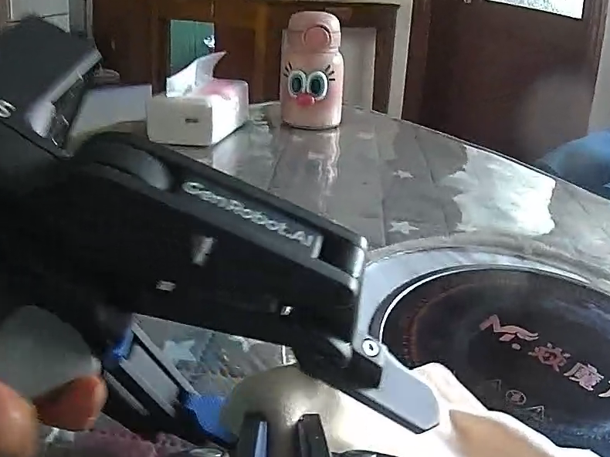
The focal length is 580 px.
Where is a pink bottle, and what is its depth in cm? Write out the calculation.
Location: (313, 71)
Opposite edges: (282, 70), (343, 71)
Size in the image = √((343 − 282)² + (71 − 70)²) = 61 px
Actual size ≈ 7.9 cm
Distance = focal length × actual size ÷ size in the image = 580 × 7.9 ÷ 61 = 75.1 cm
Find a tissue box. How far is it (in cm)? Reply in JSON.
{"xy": [198, 110], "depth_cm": 62.2}
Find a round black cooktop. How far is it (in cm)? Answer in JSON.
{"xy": [549, 372], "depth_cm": 32.3}
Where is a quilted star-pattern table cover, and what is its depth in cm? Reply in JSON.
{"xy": [357, 186], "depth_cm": 55.6}
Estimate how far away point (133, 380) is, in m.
0.212
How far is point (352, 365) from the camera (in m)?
0.172
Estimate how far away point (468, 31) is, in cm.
226.3
